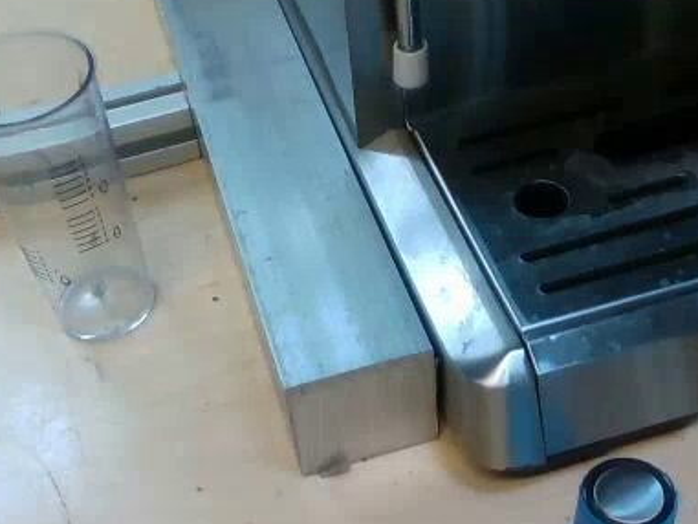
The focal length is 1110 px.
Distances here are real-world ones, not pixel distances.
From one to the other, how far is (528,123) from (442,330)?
10.2cm

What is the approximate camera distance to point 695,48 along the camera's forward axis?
44.6 cm

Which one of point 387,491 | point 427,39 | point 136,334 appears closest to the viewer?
point 387,491

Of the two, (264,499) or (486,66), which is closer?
(264,499)

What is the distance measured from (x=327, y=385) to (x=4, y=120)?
0.511ft

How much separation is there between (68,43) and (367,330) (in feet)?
0.472

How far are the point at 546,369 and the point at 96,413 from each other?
0.174 meters

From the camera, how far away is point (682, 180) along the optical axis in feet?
1.295

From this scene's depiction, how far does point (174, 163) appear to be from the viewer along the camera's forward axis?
1.685ft

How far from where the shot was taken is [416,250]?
38.8cm

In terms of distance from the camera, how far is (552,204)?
395 millimetres

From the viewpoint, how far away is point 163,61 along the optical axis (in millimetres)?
570

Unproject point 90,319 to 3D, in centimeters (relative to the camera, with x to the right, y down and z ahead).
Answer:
(-10.2, 2.3, 43.4)

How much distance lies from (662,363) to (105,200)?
0.656 ft

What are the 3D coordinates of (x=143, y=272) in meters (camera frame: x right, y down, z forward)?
(-0.082, 0.004, 0.442)

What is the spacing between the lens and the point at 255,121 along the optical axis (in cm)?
44.8

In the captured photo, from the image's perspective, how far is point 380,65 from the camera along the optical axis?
0.410m

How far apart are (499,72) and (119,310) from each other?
0.172m

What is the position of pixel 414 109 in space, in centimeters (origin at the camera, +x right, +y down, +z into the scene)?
(2.5, -5.7, 42.6)

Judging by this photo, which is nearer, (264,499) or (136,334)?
(264,499)

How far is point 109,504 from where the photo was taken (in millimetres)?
387

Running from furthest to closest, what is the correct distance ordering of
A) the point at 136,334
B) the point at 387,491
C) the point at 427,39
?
the point at 136,334 > the point at 427,39 > the point at 387,491

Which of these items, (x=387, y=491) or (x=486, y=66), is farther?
(x=486, y=66)
